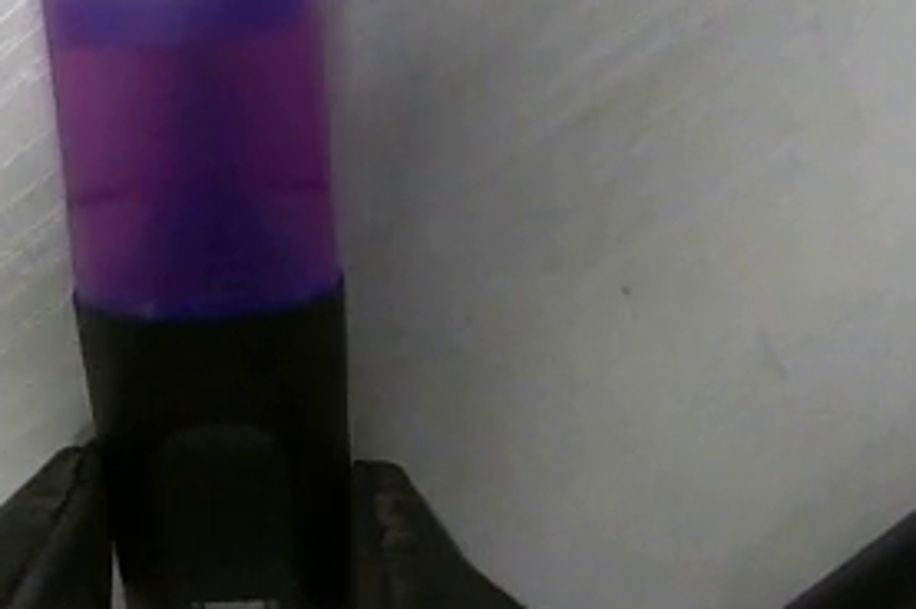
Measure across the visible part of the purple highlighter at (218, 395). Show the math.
Physical size ≈ 2.6 cm
Endpoints: (93, 404), (344, 388)
Apparent size = √((344 − 93)² + (404 − 388)²) = 252 px
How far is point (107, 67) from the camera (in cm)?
11.7
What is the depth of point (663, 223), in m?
0.142
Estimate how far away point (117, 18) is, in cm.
11.5
